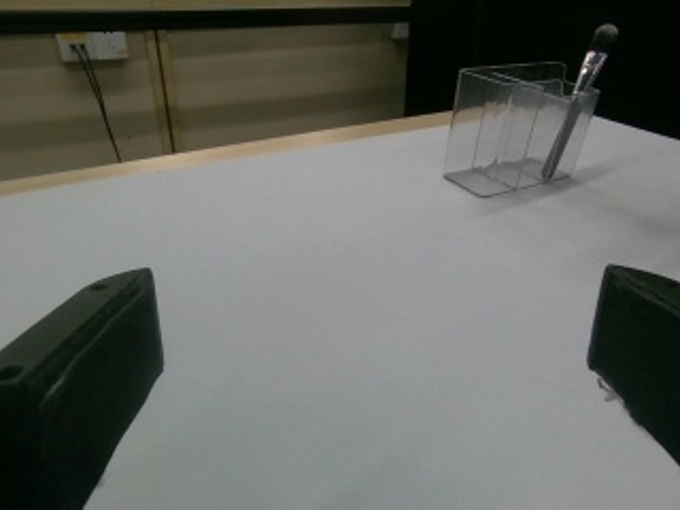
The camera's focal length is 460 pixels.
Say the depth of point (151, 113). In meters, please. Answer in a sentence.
The estimated depth of point (151, 113) from the camera is 1.432 m.

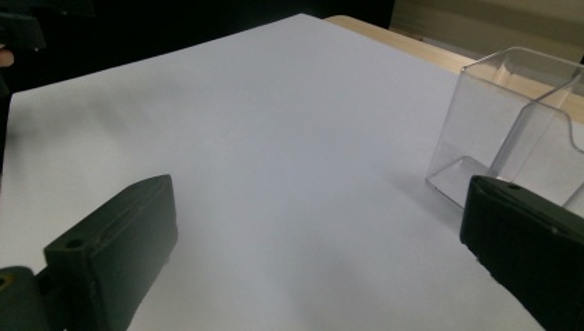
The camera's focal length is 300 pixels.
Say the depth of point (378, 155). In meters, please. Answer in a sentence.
The estimated depth of point (378, 155) from the camera is 0.282 m.

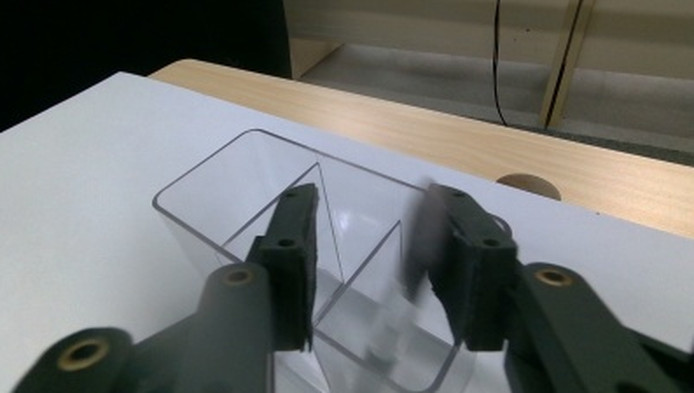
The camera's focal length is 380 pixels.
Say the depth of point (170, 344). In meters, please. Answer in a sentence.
The estimated depth of point (170, 344) from the camera is 0.065 m.

